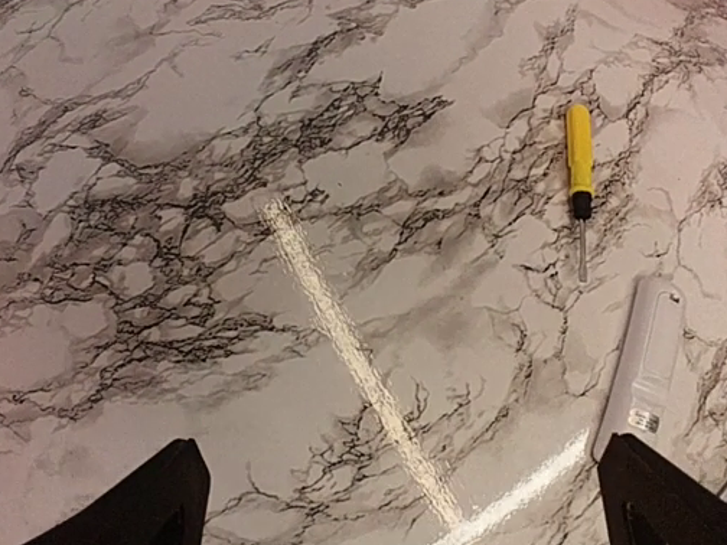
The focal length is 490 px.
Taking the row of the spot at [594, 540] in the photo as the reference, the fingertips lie above it.
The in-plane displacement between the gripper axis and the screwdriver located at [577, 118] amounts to 0.139 metres right and 0.011 metres up.
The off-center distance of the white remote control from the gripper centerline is 0.162 metres right.
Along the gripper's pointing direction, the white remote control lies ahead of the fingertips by 0.153 metres.
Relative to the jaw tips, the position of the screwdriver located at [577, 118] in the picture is higher.
